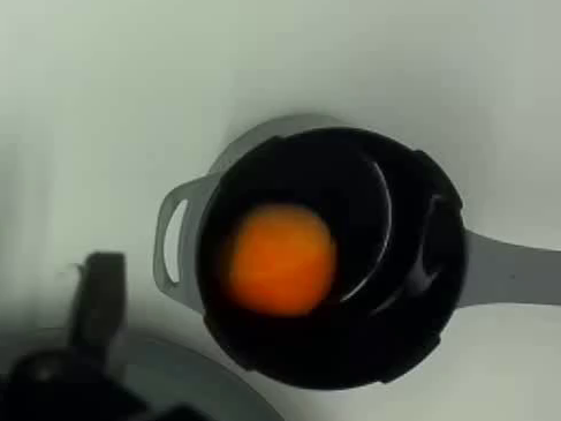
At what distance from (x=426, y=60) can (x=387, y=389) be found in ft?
0.58

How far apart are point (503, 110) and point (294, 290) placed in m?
0.14

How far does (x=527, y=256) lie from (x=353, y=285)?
3.86 inches

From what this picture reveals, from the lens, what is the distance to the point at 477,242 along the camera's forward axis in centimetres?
45.6

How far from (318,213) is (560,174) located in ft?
0.42

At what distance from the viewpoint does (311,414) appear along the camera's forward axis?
0.47 m

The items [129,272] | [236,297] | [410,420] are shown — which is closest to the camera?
[236,297]

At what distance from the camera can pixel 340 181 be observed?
42.2 cm

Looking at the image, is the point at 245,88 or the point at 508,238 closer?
the point at 245,88

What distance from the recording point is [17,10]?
0.40 meters

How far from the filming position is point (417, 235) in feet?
1.32

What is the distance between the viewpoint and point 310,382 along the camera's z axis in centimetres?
36.7

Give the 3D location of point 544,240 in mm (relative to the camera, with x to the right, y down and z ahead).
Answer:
(137, 15, 463)

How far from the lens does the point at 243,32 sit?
0.41 m

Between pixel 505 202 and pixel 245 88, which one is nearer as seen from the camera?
pixel 245 88

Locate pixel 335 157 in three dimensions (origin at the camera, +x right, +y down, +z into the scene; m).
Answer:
(0.026, -0.026, 0.409)

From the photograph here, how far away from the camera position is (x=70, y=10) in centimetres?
40.0

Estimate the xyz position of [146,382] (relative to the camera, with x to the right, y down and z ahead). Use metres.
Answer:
(-0.069, 0.088, 0.432)

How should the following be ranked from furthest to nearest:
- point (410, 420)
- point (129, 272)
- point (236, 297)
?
point (410, 420), point (129, 272), point (236, 297)

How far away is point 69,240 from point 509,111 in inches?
9.21

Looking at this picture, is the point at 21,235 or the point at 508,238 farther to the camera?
the point at 508,238

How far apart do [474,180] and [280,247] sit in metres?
0.12

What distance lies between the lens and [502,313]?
1.539 ft
